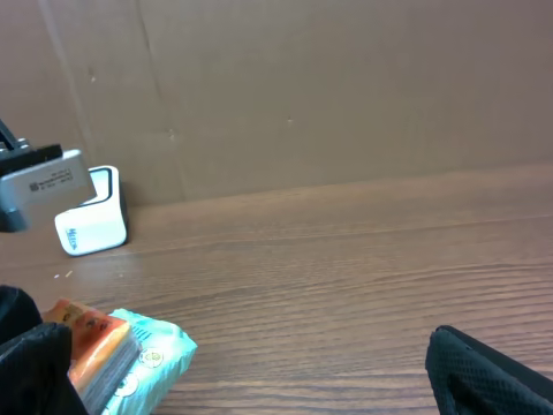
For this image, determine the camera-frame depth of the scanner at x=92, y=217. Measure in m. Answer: 0.496
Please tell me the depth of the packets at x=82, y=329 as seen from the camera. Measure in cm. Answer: 18.1
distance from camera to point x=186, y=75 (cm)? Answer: 55.6
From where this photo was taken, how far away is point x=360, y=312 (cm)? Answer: 35.8
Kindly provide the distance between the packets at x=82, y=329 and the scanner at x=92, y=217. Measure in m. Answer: 0.354
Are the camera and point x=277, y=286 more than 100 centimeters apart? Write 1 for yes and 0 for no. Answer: 0
